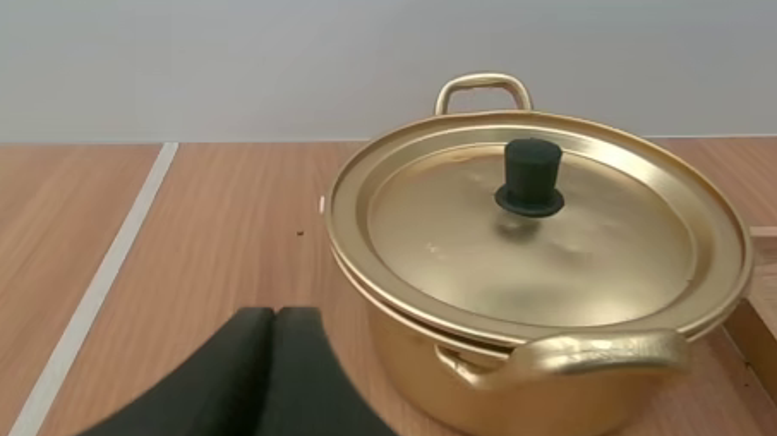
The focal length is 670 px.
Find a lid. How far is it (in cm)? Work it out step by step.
Location: (506, 229)
Opposite edges: (361, 151), (721, 319)
Size in pixels = sqrt((721 - 361)**2 + (319 - 151)**2) = 397 px
True size ~ 16.8 cm
Depth = focal length * true size / size in pixels = 670 * 16.8 / 397 = 28.4 cm
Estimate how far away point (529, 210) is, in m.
0.267
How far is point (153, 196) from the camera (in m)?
0.436
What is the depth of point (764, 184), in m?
0.427
